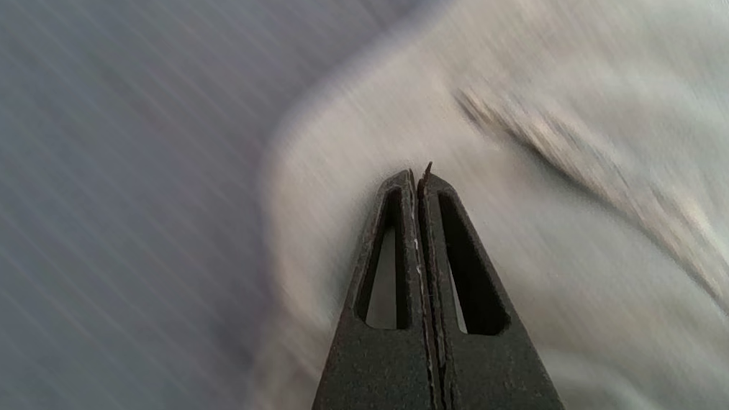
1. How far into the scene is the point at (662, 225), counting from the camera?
Around 0.148 meters
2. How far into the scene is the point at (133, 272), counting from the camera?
Around 0.142 meters
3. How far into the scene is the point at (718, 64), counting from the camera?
Around 0.162 meters
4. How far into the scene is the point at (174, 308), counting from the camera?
Around 0.142 meters
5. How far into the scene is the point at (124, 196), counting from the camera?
Around 0.147 meters
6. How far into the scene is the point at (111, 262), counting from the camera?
Around 0.142 meters
